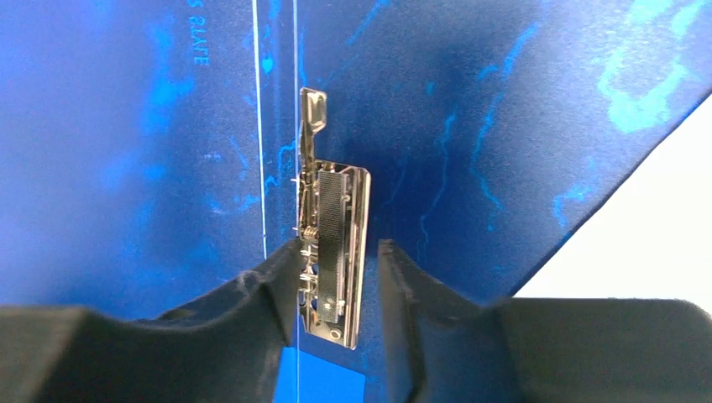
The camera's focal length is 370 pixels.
camera depth of pixel x=377, y=62: 13.4 centimeters
pixel x=205, y=181 distance to camera: 18.9 centimeters
pixel x=342, y=363 depth value: 20.0 centimeters
distance from camera to pixel x=450, y=196: 14.3 centimeters
camera-to-pixel x=594, y=34 distance: 10.8 centimeters
pixel x=140, y=147 to pixel x=342, y=363 straight line: 16.2 centimeters
pixel x=384, y=148 depth value: 14.6 centimeters
pixel x=140, y=147 z distance from camera: 19.7 centimeters
